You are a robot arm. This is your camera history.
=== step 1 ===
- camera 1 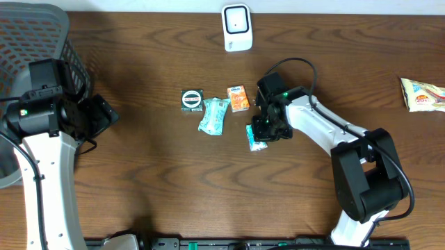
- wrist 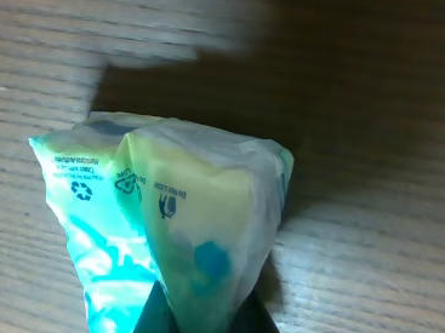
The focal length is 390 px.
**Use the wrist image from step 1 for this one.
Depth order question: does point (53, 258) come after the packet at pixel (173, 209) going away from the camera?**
yes

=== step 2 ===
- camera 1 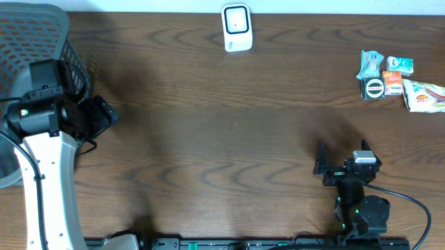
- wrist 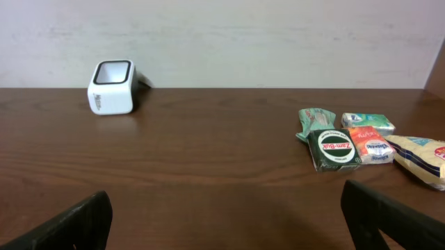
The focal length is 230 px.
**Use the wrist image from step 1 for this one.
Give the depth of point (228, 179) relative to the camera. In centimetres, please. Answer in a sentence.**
Point (228, 179) sits about 6.9 centimetres away.

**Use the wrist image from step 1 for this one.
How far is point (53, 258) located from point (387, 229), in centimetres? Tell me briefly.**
9.6 centimetres

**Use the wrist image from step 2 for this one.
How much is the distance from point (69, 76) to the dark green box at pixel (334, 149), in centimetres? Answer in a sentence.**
I'd say 65.0 centimetres.

